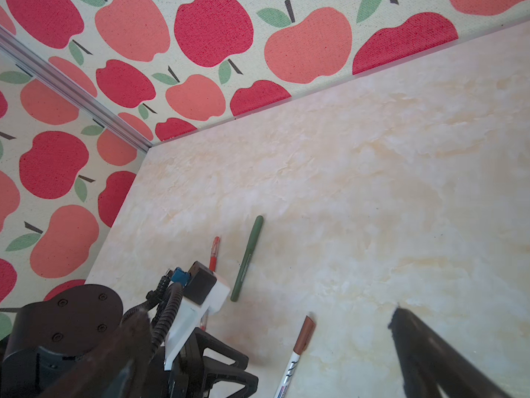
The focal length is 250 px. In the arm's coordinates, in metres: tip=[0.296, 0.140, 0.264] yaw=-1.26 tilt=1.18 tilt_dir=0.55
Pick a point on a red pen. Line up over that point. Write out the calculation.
Red pen: at (213, 253)
Going straight down, the gripper lands at: (388, 367)
Gap right in the image ≈ -0.267 m
Gap up in the image ≈ 0.170 m
Image right, in the arm's axes = (cos(yaw), sin(yaw)) = (cos(-1.26), sin(-1.26)) = (0.306, -0.952)
Image up, in the arm's axes = (-sin(yaw), cos(yaw)) = (0.952, 0.306)
Move = gap right × image right + gap up × image up = -0.267 × (0.306, -0.952) + 0.170 × (0.952, 0.306) = (0.080, 0.306) m
Goal = tip + move = (0.296, 0.140) + (0.080, 0.306) = (0.376, 0.446) m
Distance to move = √(0.080² + 0.306²) = 0.316 m
Lined up before the move (within 0.02 m)? 0.316 ≥ 0.02, so no
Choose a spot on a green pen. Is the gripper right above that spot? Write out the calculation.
Green pen: at (246, 257)
Going straight down, the gripper lands at: (388, 367)
Gap right in the image ≈ -0.187 m
Gap up in the image ≈ 0.146 m
Image right, in the arm's axes = (cos(yaw), sin(yaw)) = (cos(-1.26), sin(-1.26)) = (0.306, -0.952)
Image up, in the arm's axes = (-sin(yaw), cos(yaw)) = (0.952, 0.306)
Move = gap right × image right + gap up × image up = -0.187 × (0.306, -0.952) + 0.146 × (0.952, 0.306) = (0.082, 0.223) m
Goal = tip + move = (0.296, 0.140) + (0.082, 0.223) = (0.378, 0.363) m
Distance to move = √(0.082² + 0.223²) = 0.238 m
Lined up (within 0.02 m)? 0.238 ≥ 0.02, so no
